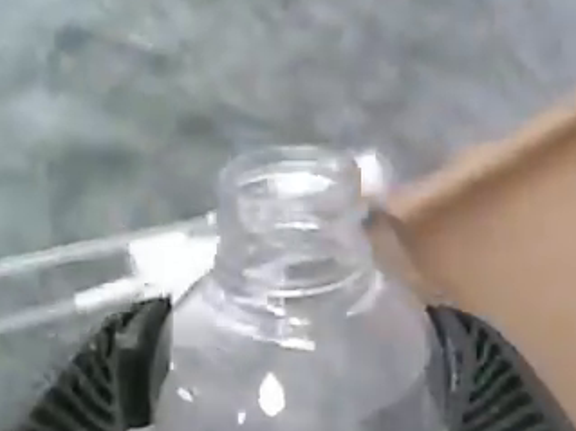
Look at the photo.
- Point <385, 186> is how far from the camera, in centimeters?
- 26.0 cm.
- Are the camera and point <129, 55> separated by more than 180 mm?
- Yes.
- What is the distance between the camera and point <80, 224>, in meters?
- 0.240 m.
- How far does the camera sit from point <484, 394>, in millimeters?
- 107 mm.
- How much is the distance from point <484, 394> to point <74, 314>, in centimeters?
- 15.2 cm.
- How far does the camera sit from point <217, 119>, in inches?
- 10.1 in.
